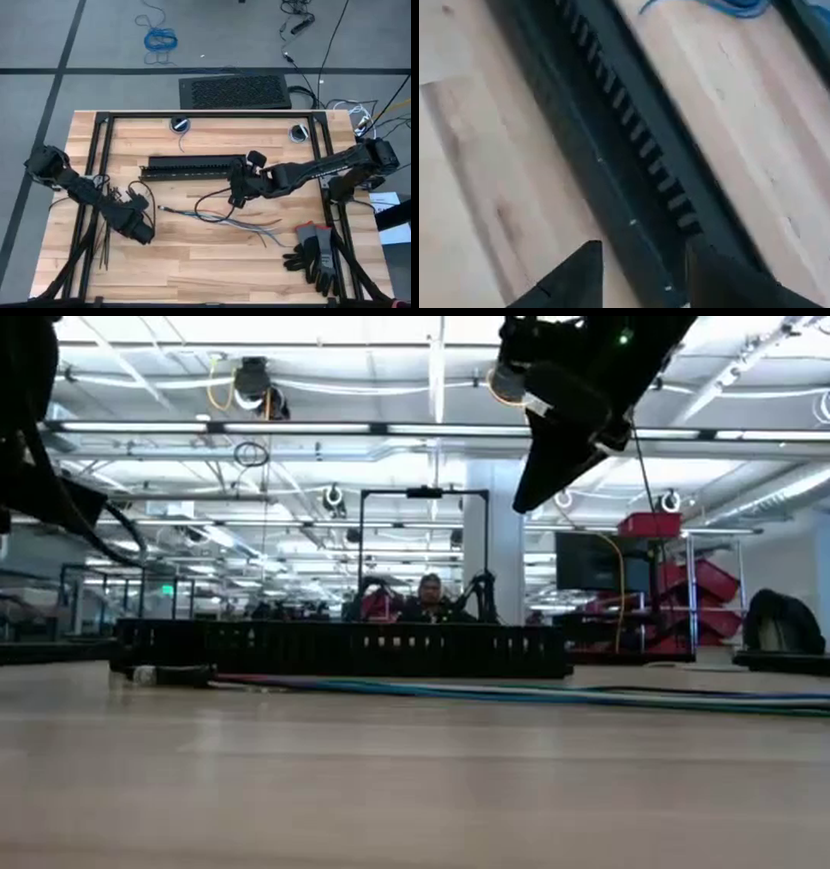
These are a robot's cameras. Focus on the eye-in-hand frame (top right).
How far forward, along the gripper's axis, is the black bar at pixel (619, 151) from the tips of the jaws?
about 169 millimeters
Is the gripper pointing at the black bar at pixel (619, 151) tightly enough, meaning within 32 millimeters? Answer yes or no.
yes
